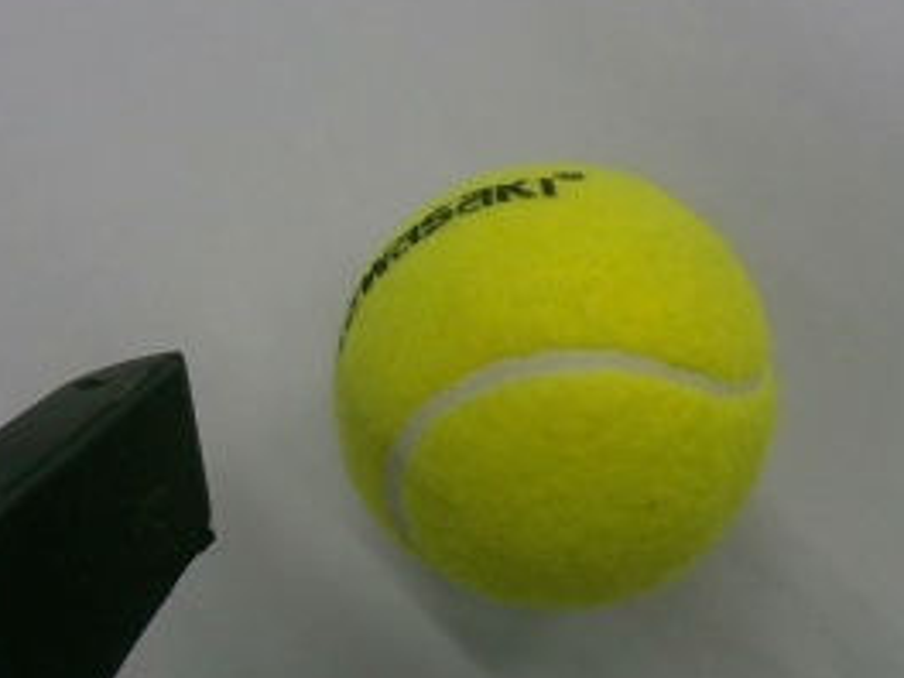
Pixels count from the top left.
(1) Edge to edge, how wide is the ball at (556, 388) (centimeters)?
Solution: Maybe 5.8 centimeters.
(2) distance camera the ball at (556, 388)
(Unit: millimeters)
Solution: I'd estimate 87 millimeters.
